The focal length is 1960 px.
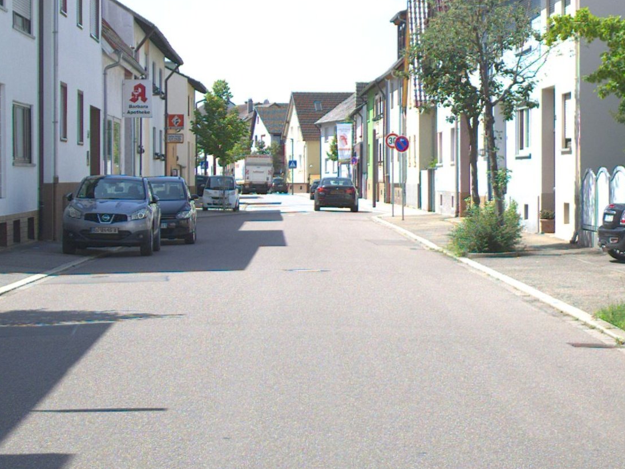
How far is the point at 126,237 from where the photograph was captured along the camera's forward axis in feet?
126

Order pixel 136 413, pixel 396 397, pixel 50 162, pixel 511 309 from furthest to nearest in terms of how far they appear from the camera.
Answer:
pixel 50 162, pixel 511 309, pixel 396 397, pixel 136 413

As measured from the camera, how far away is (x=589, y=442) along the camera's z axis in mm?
11678

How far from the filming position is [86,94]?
4744cm

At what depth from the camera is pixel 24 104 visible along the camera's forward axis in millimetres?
39153

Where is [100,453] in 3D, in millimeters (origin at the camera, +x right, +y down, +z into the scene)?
(-1176, 1205, 10841)

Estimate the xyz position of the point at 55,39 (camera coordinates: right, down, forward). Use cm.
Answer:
(-575, -433, 4354)

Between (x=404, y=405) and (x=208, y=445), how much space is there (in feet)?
8.03

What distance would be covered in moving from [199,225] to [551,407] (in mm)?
32228

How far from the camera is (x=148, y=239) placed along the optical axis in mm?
38446

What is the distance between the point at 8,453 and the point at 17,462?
1.23 ft

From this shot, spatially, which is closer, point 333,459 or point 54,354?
point 333,459

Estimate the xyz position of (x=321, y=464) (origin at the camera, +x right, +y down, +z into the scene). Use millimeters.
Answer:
(45, 1224, 10542)

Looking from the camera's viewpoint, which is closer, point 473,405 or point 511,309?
point 473,405

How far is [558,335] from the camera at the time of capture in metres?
19.7

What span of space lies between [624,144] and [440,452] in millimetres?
31536

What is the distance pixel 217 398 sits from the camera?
13499 millimetres

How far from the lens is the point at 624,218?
3388cm

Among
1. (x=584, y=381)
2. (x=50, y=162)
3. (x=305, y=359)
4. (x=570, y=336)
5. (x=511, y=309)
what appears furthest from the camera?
(x=50, y=162)

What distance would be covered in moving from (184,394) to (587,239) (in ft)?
95.1

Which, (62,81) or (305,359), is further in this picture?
(62,81)

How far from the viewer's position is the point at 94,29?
164 ft

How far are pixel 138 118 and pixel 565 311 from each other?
42.3m
